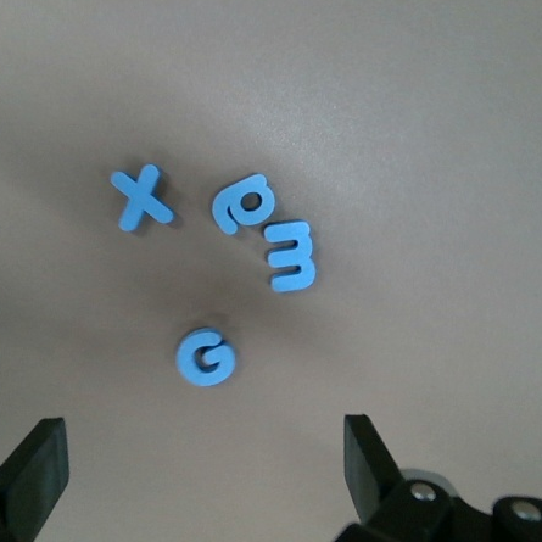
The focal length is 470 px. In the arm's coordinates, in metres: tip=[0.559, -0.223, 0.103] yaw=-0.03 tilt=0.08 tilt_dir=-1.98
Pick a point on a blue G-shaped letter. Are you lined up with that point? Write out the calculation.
Blue G-shaped letter: pixel (204, 358)
Where the gripper would land: (222, 323)
Gap right in the picture ≈ -0.010 m
Gap up in the picture ≈ -0.019 m
Picture right, in the arm's axes = (cos(yaw), sin(yaw)) = (cos(-0.03), sin(-0.03)) = (1.000, -0.030)
Picture up, in the arm's axes = (-sin(yaw), cos(yaw)) = (0.030, 1.000)
Move = gap right * picture right + gap up * picture up = -0.010 * (1.000, -0.030) + (-0.019) * (0.030, 1.000) = (-0.011, -0.019) m
New position = tip + move = (0.559, -0.223) + (-0.011, -0.019) = (0.548, -0.242) m
Length of the move = sqrt((-0.011)^2 + (-0.019)^2) = 0.022 m
Lined up (within 0.02 m)? 0.022 >= 0.02, so no
